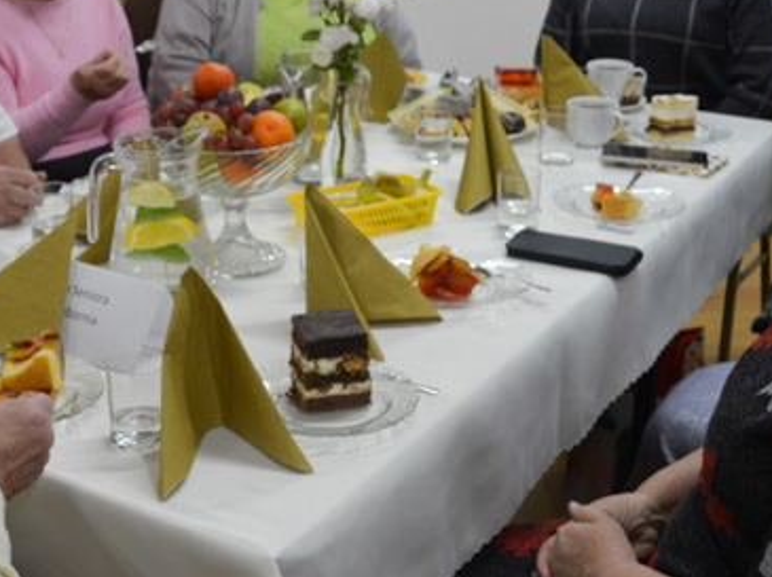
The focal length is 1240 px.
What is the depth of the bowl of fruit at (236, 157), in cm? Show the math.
Edges: (200, 63), (282, 265)
Actual size ≈ 31.3 cm
Size in pixels = sqrt((282 - 200)^2 + (265 - 63)^2) = 218 px
Distance = focal length * actual size / size in pixels = 1240 * 31.3 / 218 = 178.0 cm
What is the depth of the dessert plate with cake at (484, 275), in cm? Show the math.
Edges: (395, 264), (529, 290)
Actual size ≈ 18.0 cm
Size in pixels = sqrt((529 - 395)^2 + (290 - 264)^2) = 136 px
Distance = focal length * actual size / size in pixels = 1240 * 18.0 / 136 = 164.1 cm
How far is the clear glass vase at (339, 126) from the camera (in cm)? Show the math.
Edges: (332, 70), (329, 186)
Actual size ≈ 19.9 cm
Size in pixels = sqrt((332 - 329)^2 + (186 - 70)^2) = 116 px
Distance = focal length * actual size / size in pixels = 1240 * 19.9 / 116 = 212.7 cm
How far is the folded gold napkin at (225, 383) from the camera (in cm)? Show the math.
Edges: (184, 272), (184, 483)
Actual size ≈ 21.4 cm
Size in pixels = 483 - 272 = 211 px
Distance = focal length * actual size / size in pixels = 1240 * 21.4 / 211 = 125.8 cm
